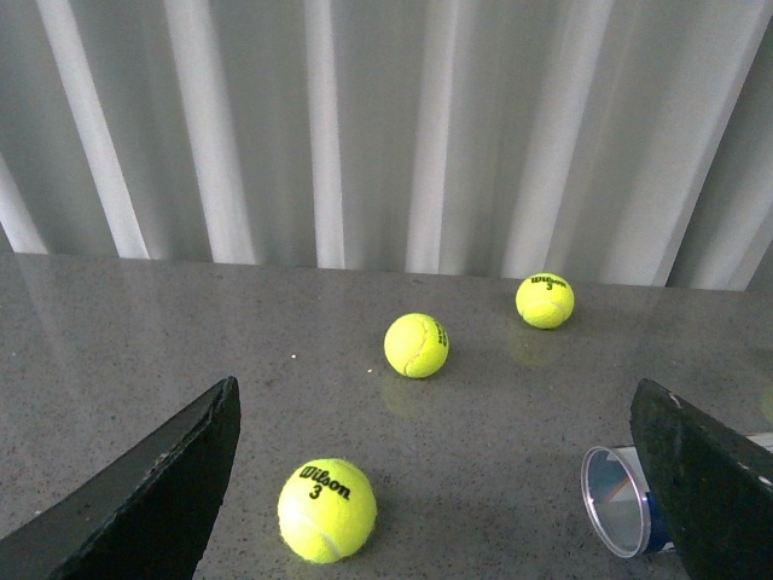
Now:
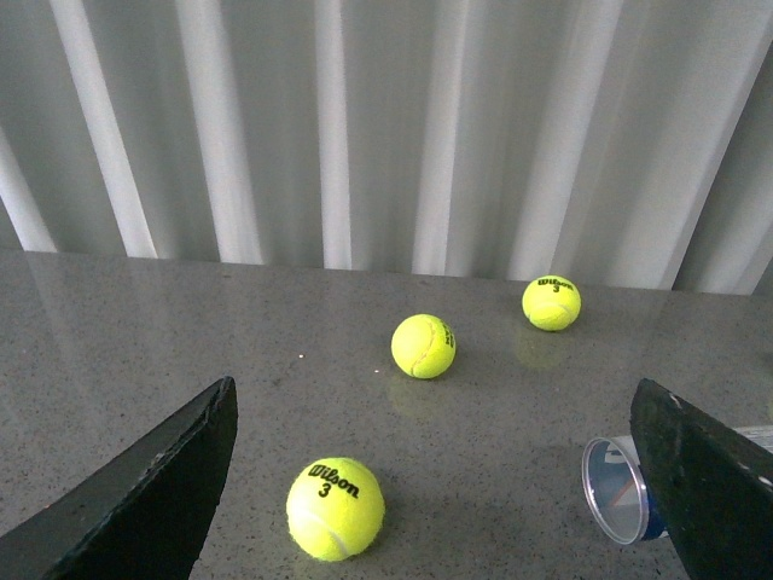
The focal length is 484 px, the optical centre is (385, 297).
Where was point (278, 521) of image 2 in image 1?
[270, 523]
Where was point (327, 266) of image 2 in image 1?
[320, 265]
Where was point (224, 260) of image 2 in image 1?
[216, 260]
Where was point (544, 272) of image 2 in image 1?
[537, 270]
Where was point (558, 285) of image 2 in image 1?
[551, 283]
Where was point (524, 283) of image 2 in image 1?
[518, 281]
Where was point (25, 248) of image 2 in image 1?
[16, 250]
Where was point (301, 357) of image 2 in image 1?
[293, 357]
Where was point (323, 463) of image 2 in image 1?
[314, 464]
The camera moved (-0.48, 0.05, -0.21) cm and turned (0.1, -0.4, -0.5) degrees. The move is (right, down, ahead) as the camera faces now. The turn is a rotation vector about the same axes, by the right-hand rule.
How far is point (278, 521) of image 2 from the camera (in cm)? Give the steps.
Match in image 1: (270, 523)
Lens distortion: small
With the camera's turn undone = (270, 523) rotated by (-0.1, 0.4, 0.5) degrees = (272, 523)
Disparity in x = 272 - 278 = -6 px, too small to triangulate
Depth ≈ 36.0 cm
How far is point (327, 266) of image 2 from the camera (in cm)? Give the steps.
Match in image 1: (320, 265)
Lens distortion: small
With the camera's turn undone = (320, 265) rotated by (-0.1, 0.4, 0.5) degrees = (324, 265)
Disparity in x = 324 - 327 = -3 px, too small to triangulate
Depth ≈ 72.2 cm
